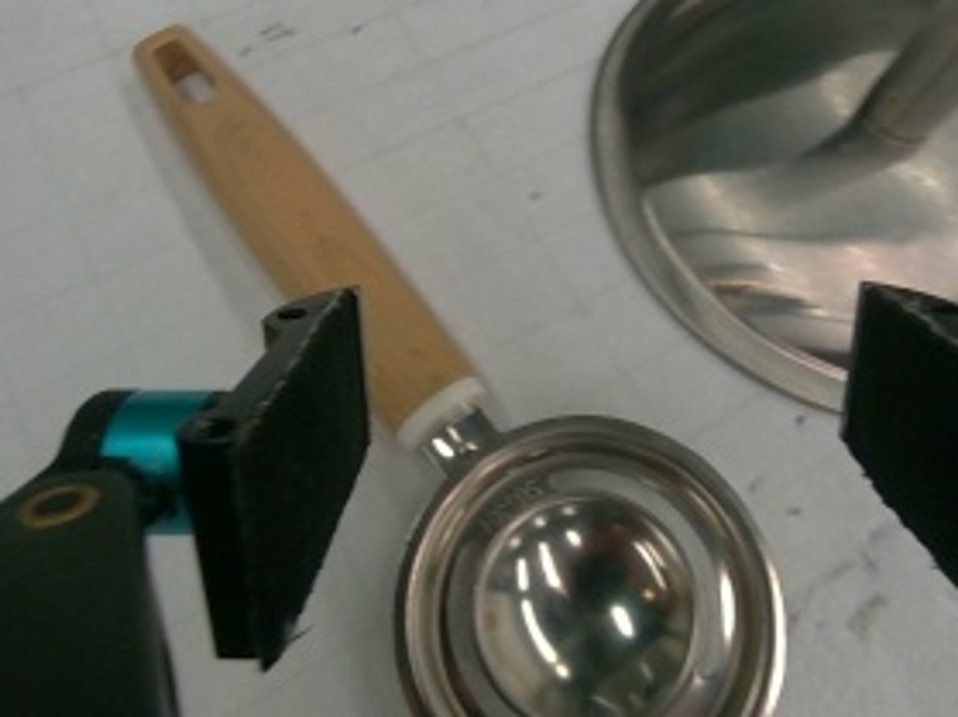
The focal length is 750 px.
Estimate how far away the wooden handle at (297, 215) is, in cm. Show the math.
Physical size ≈ 2.1 cm
Edge pixels: (254, 249), (333, 188)
Apparent size = √((333 − 254)² + (249 − 188)²) = 100 px
Depth = focal length × physical size ÷ apparent size = 750 × 2.1 ÷ 100 = 15.8 cm
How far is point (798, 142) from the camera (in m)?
0.188
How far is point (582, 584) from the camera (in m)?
0.144
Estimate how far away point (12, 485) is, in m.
0.150
